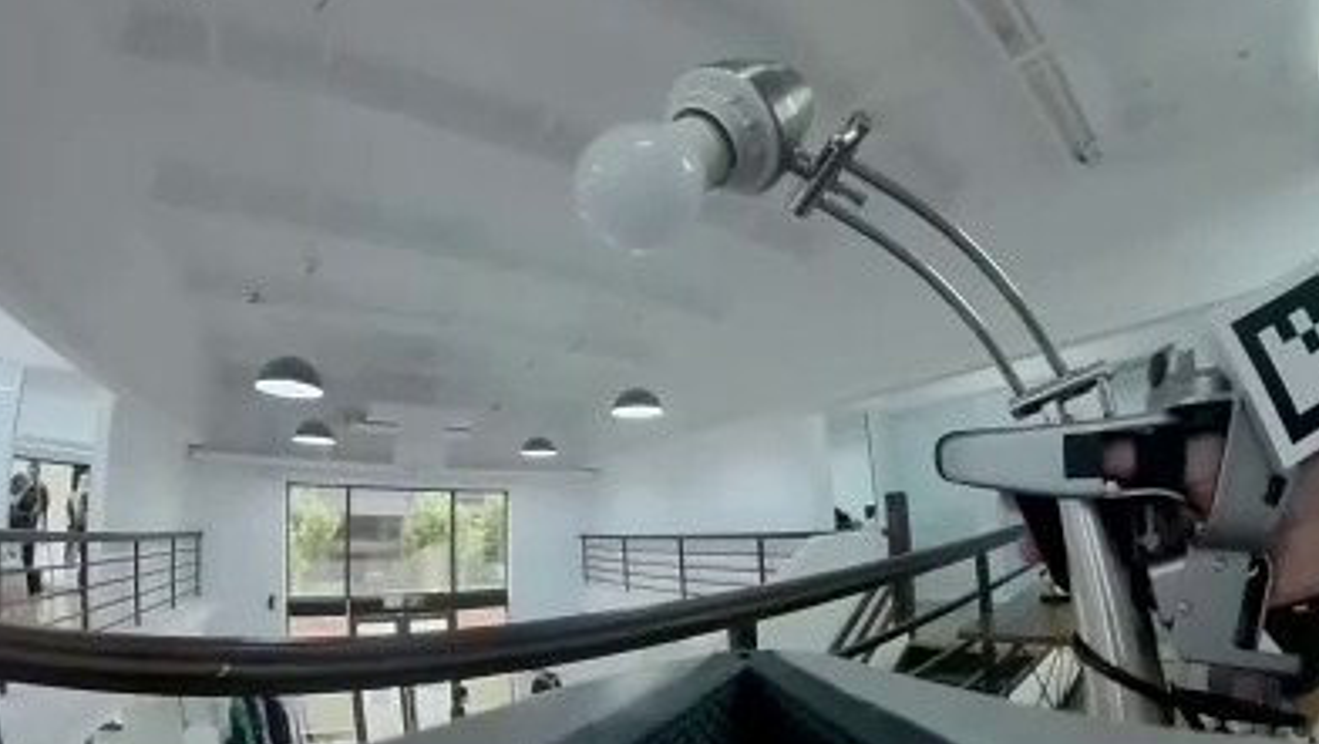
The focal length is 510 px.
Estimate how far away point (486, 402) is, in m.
6.659
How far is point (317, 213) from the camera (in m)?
3.336
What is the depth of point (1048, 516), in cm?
21.6
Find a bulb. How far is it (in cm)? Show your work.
Pixel: (640, 173)
Edge pixels: (588, 153), (702, 203)
Span in the image = √((702 - 588)² + (203 - 153)²) = 124 px
Real span ≈ 4.7 cm
Distance = focal length × real span / span in the image = 510 × 4.7 / 124 = 19.3 cm
